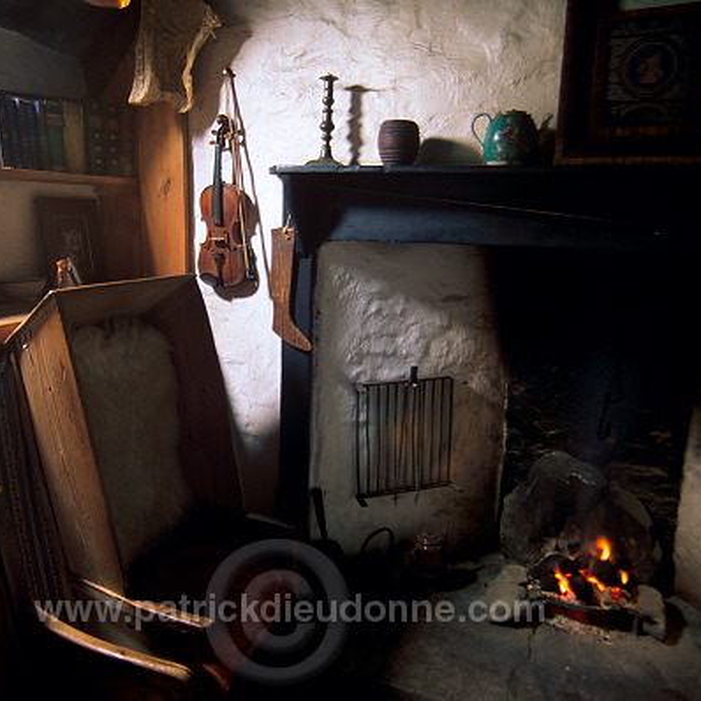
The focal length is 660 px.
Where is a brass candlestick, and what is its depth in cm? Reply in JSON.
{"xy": [326, 124], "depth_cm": 185.8}
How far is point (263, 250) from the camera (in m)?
2.130
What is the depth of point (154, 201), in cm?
225.5
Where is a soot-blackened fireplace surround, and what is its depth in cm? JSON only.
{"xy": [552, 247], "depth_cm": 169.4}
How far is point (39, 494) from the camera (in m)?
1.665
